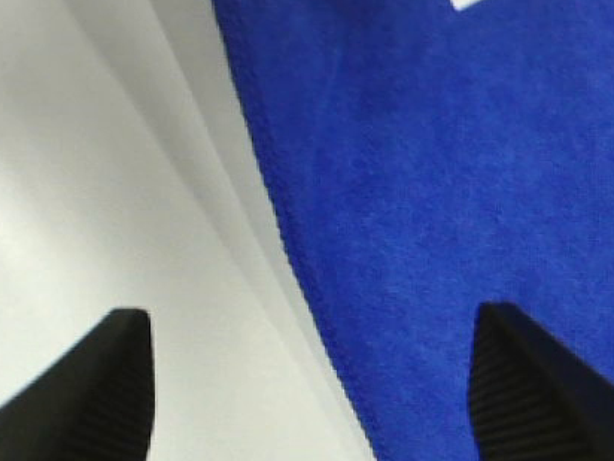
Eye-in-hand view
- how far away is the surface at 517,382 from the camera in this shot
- 101 mm.
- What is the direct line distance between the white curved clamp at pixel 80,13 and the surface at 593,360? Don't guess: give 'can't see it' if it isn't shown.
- can't see it
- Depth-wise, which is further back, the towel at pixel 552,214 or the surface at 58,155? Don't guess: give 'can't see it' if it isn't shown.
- The towel at pixel 552,214.
